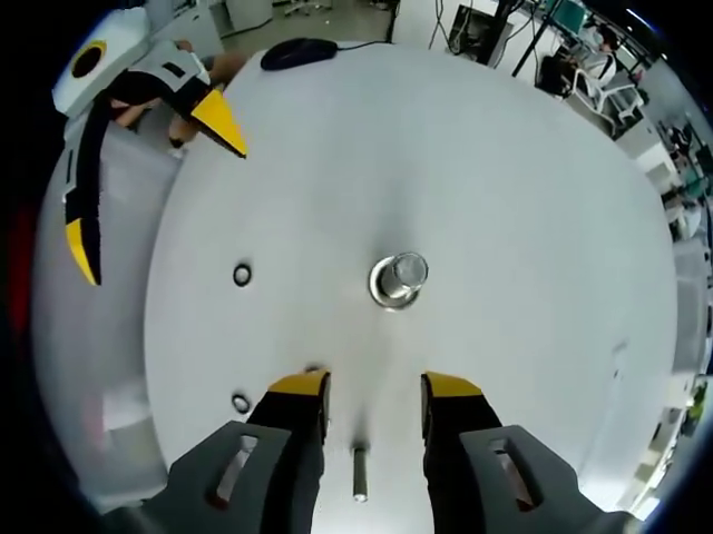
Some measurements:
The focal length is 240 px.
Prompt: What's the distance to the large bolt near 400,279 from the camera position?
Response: 11.1 centimetres

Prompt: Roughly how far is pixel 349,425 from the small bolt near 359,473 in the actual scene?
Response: 4.3 centimetres

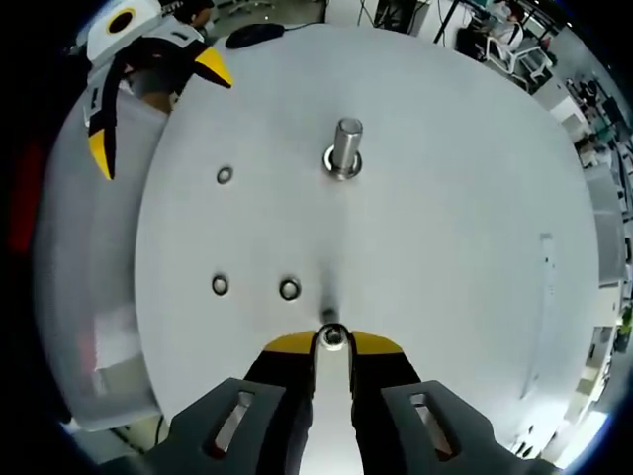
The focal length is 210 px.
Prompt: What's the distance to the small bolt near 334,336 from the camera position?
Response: 12.2 centimetres

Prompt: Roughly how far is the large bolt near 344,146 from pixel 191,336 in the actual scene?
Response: 23.0 centimetres

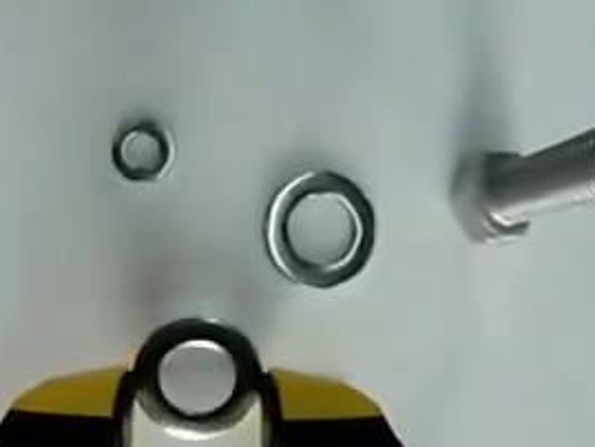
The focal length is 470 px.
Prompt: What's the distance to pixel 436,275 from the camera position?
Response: 15.1 centimetres

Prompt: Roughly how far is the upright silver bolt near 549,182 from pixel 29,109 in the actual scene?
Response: 15.8 centimetres

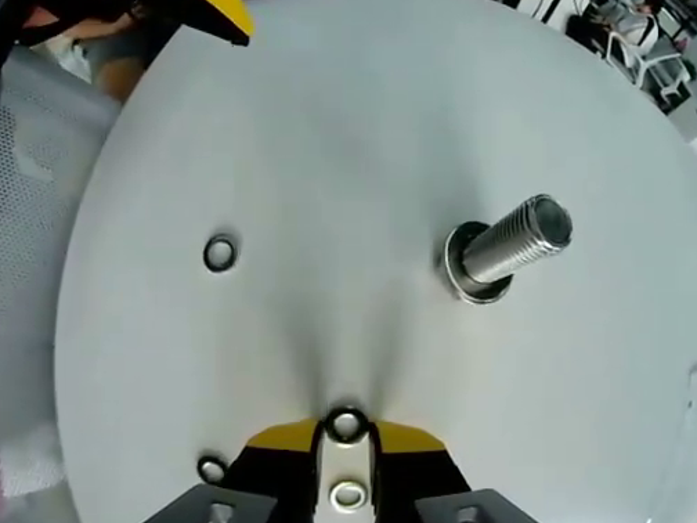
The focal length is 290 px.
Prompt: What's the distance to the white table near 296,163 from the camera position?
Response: 14.7 centimetres

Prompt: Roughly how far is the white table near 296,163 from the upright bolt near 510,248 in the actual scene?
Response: 11.1 centimetres

